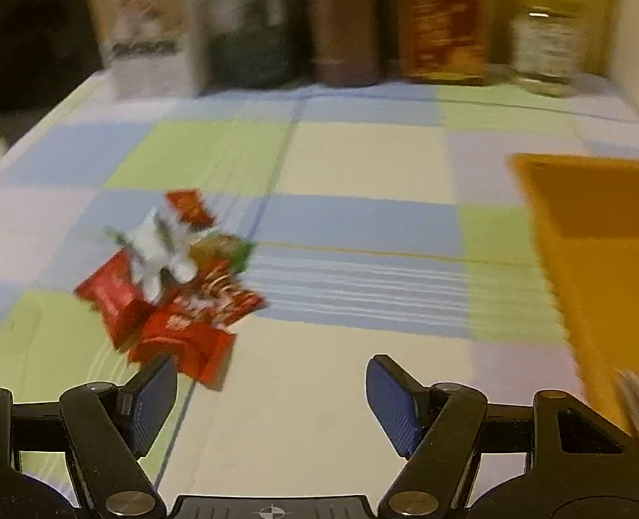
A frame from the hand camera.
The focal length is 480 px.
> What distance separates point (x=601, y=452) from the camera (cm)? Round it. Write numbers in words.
seven centimetres
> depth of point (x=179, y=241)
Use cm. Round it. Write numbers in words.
thirty-nine centimetres
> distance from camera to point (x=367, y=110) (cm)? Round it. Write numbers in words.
fifty-six centimetres
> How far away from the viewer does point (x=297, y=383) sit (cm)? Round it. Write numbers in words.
twenty-nine centimetres
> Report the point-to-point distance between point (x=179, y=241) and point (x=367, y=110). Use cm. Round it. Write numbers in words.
twenty-nine centimetres
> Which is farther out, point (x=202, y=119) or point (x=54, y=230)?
point (x=202, y=119)
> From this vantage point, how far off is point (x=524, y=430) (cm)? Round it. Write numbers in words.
eight centimetres
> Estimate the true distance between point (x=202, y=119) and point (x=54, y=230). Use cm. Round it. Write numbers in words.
twenty-four centimetres
